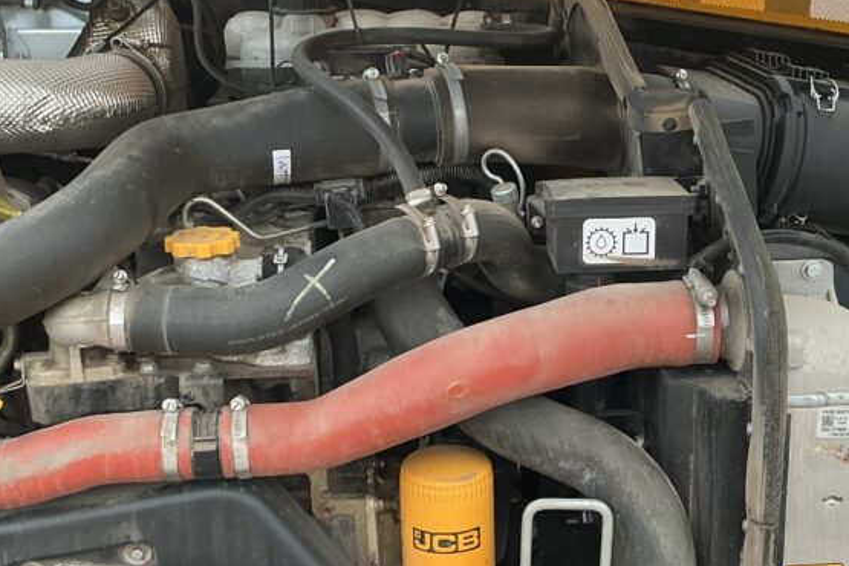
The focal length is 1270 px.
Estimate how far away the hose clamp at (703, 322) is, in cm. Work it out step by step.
Endpoints: (695, 268), (709, 364)
Physical span ~ 8.2 cm
Span in pixels = sqrt((709 - 695)**2 + (364 - 268)**2) = 97 px
Distance from the camera = focal length * physical span / span in pixels = 1270 * 8.2 / 97 = 107.4 cm
